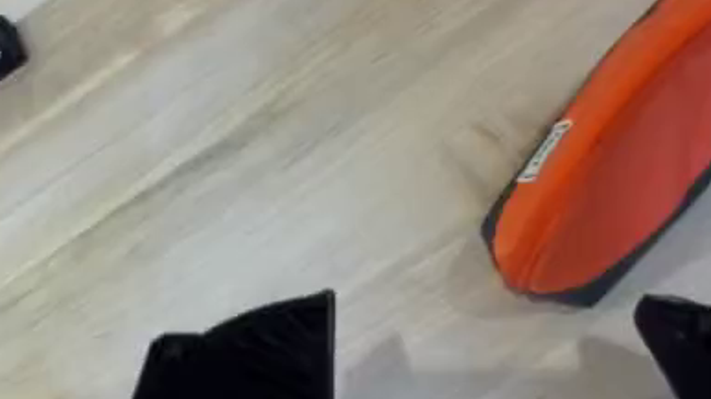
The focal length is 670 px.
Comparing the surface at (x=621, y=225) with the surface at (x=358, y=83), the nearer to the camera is the surface at (x=621, y=225).
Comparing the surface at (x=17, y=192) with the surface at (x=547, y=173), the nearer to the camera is the surface at (x=547, y=173).
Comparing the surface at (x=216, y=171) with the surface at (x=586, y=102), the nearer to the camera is the surface at (x=586, y=102).
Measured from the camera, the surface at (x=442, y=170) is 40.7 cm away.
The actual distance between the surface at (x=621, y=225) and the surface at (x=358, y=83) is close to 18.9 cm.
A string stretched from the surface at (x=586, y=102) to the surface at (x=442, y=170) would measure 10.7 cm.
